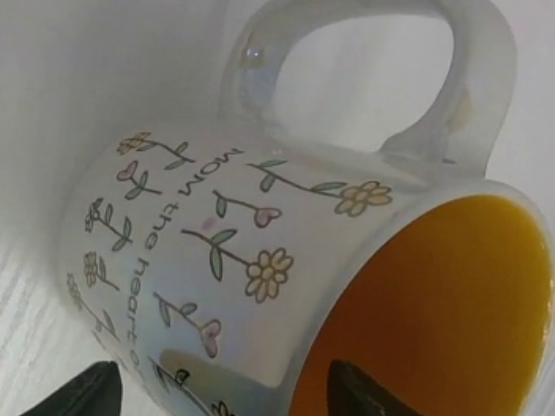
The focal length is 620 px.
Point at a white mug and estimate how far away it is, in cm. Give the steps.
Position in the image: (215, 240)
Endpoints: (164, 409), (515, 54)
Span in the image = sqrt((515 - 164)**2 + (409 - 54)**2) = 499 px
Actual span ~ 10.7 cm
Distance from the camera = focal length * actual span / span in the image = 620 * 10.7 / 499 = 13.3 cm
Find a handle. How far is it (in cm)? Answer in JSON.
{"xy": [456, 131], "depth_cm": 12.4}
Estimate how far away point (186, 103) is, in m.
0.21
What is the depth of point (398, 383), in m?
0.17
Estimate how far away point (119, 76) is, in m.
0.19
